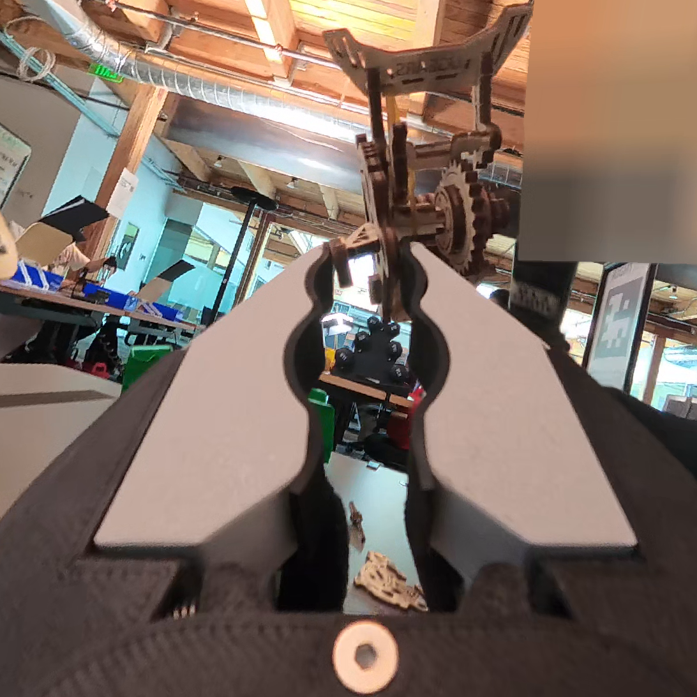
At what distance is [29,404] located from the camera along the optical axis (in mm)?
671

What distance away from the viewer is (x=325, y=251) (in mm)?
125

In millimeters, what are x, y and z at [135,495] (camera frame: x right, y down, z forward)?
(-28, 19, 72)

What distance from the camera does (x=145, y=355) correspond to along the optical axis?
2.343 feet

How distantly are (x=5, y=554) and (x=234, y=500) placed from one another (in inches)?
1.07

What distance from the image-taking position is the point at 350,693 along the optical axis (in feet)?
0.17

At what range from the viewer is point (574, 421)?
0.08 m

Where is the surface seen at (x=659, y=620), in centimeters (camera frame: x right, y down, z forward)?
(3.4, 2.9, 5.8)

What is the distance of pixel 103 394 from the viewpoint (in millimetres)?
870

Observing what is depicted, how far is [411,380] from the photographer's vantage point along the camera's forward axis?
2155 millimetres

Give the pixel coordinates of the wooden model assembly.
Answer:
[420, 192]

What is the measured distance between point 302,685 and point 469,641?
1.6 cm

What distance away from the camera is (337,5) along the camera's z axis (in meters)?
3.76
